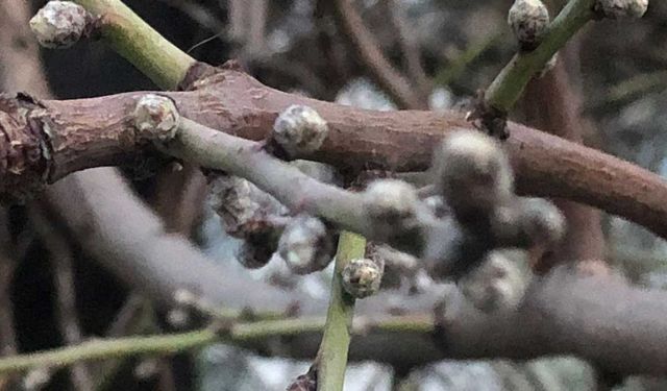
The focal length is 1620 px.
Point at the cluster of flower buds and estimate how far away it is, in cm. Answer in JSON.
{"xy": [485, 221], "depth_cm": 10.6}
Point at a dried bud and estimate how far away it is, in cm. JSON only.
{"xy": [472, 173], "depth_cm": 10.5}
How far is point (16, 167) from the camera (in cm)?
15.0
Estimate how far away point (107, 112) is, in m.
0.15
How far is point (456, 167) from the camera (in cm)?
10.5
